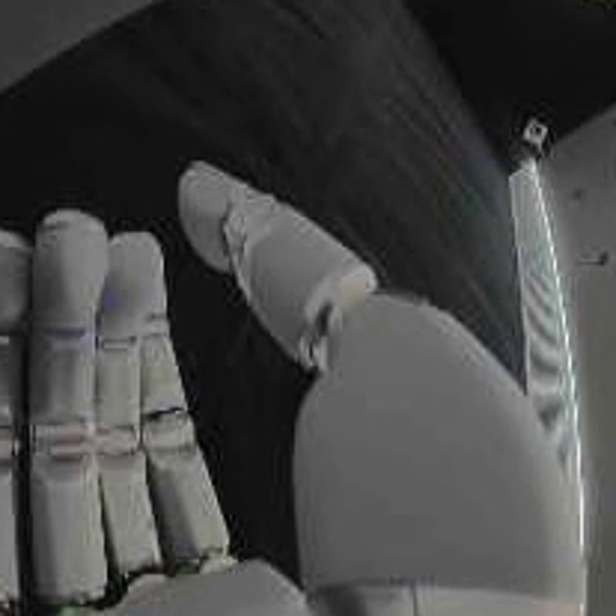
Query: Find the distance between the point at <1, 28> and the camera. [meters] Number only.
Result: 0.203
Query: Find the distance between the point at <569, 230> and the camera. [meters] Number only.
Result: 2.506
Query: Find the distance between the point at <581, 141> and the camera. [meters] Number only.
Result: 2.609
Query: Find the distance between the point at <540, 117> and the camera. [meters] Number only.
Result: 2.770
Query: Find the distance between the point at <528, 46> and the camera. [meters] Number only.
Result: 2.487
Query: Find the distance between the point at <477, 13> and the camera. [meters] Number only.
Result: 2.436
